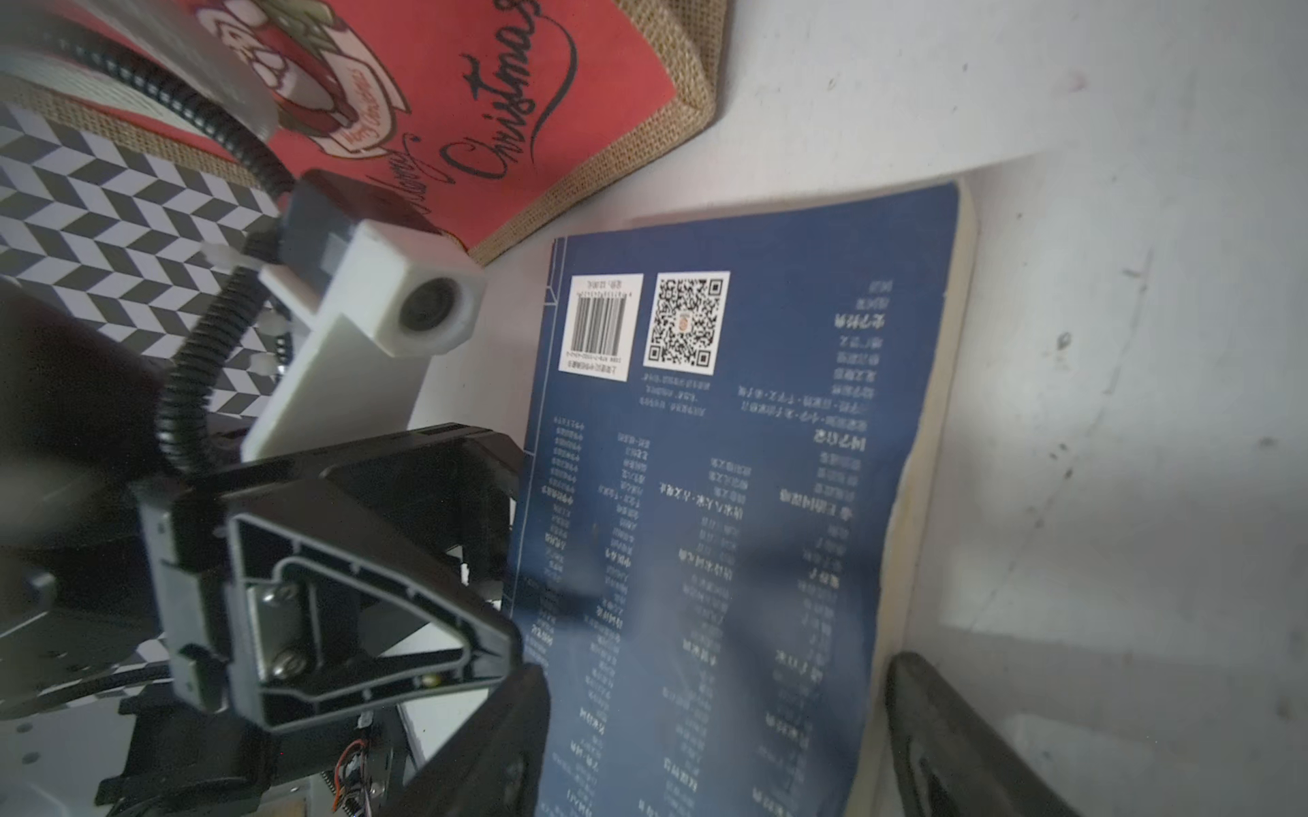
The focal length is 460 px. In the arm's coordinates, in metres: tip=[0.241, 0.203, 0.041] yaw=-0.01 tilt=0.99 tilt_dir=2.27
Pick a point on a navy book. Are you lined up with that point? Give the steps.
Navy book: pixel (744, 459)
Spot straight below the gripper: (723, 666)
Error right in the image ≈ 0.010 m
Error up in the image ≈ 0.044 m
Image right, in the arm's axes = (cos(yaw), sin(yaw)) = (cos(-0.01), sin(-0.01)) = (1.000, -0.010)
Image up, in the arm's axes = (-sin(yaw), cos(yaw)) = (0.010, 1.000)
Move = error right × image right + error up × image up = 0.010 × (1.000, -0.010) + 0.044 × (0.010, 1.000) = (0.010, 0.044) m
Target = tip + move = (0.241, 0.203) + (0.010, 0.044) = (0.251, 0.247) m
Distance to move = √(0.010² + 0.044²) = 0.045 m
Lined up (within 0.02 m)? 0.045 ≥ 0.02, so no
